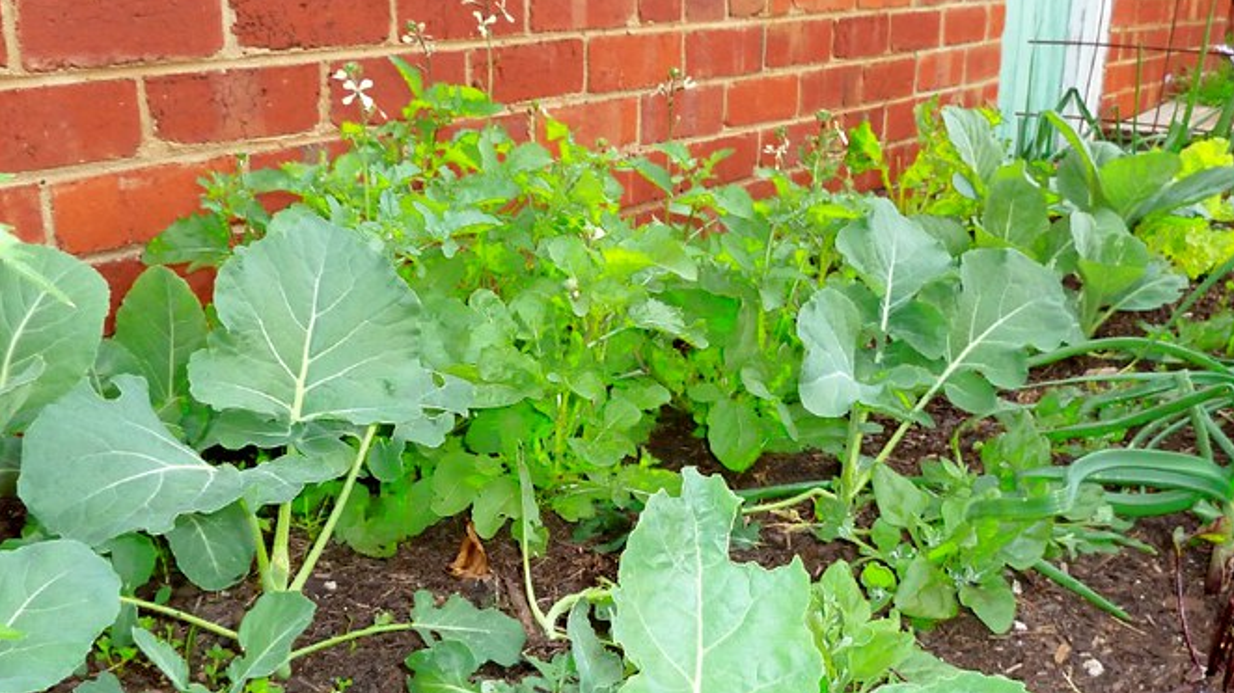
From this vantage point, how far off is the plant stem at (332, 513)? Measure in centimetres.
About 117.9 cm.
